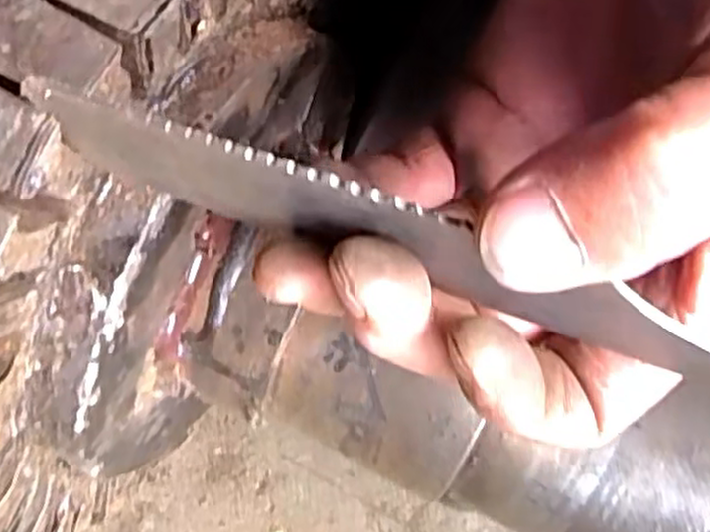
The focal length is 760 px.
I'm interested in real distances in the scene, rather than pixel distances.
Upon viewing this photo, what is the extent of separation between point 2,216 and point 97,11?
48mm

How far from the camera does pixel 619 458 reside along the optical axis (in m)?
0.22

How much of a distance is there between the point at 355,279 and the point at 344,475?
25.2 cm

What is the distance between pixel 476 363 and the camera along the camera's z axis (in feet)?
0.47

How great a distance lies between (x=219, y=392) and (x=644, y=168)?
0.553 feet

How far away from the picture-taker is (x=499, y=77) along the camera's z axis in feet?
0.59

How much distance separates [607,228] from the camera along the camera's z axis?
0.371ft

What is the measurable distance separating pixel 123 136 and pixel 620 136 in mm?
97

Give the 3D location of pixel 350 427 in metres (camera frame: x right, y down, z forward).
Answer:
(-0.001, 0.050, 0.233)

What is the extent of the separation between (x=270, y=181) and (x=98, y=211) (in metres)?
0.07

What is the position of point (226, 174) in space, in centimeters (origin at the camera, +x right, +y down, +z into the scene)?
(-2.5, -1.8, 15.1)

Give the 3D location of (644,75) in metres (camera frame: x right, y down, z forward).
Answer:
(0.054, -0.035, 0.138)

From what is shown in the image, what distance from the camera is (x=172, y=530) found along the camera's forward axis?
359mm

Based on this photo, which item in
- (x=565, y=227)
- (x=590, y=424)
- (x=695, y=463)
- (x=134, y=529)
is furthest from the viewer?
(x=134, y=529)

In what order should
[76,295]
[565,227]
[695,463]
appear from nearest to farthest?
1. [565,227]
2. [76,295]
3. [695,463]

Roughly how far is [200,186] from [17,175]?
0.04 metres

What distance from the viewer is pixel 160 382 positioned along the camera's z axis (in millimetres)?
242

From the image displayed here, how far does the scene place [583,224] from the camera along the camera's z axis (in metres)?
0.12

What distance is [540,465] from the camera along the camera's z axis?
0.22 m

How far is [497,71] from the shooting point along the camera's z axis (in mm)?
181

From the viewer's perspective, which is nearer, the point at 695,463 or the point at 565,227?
the point at 565,227

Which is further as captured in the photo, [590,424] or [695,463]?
[695,463]

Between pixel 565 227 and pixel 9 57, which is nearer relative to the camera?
pixel 565 227
